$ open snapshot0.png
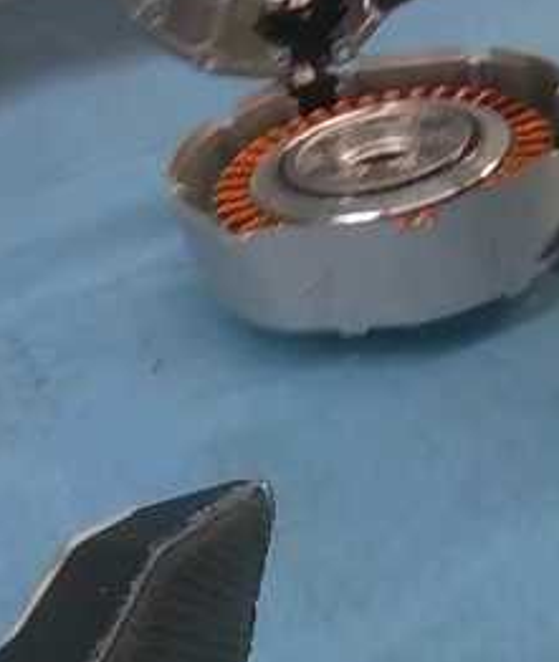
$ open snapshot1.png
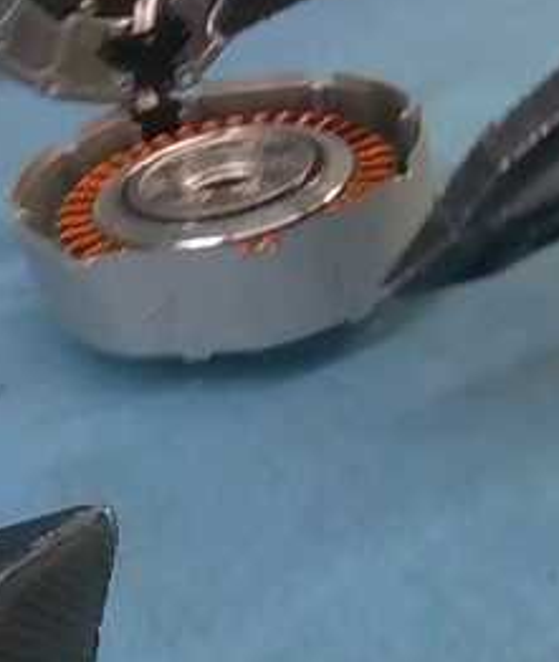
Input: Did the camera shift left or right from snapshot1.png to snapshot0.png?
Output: left
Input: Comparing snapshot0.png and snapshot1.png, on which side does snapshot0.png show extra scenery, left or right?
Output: left
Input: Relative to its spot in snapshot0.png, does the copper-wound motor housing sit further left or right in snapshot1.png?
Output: left
